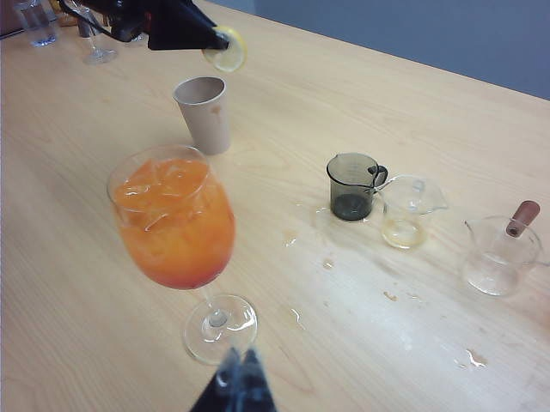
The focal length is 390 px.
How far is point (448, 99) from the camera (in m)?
0.64
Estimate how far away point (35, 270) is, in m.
0.46
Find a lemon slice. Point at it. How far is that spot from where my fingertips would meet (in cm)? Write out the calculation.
Where the fingertips would meet: pixel (243, 356), depth ≈ 9.6 cm
Lemon slice: pixel (229, 59), depth ≈ 45.6 cm
Ahead = object depth − fingertip depth = 45.6 − 9.6 = 36.0 cm
Right of the fingertips ≈ -4.9 cm
Down from the fingertips ≈ -20.6 cm
Distance = √(ahead² + right² + down²) = √(36.0² + (-4.9)² + (-20.6)²) = 41.8 cm
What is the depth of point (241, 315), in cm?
39.3
